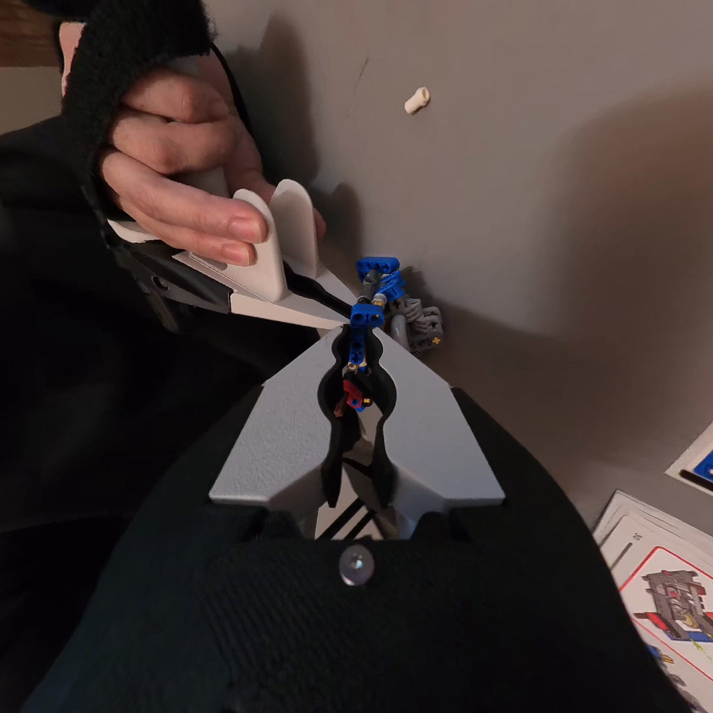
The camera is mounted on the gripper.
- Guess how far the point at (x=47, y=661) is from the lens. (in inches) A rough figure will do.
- The camera is 9 inches from the point at (x=47, y=661).
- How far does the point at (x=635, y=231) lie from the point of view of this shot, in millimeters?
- It's about 98 millimeters away.
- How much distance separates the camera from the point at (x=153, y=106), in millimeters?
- About 123 millimeters from the camera.
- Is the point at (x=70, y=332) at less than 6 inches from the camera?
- No
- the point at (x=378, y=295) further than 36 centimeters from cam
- No
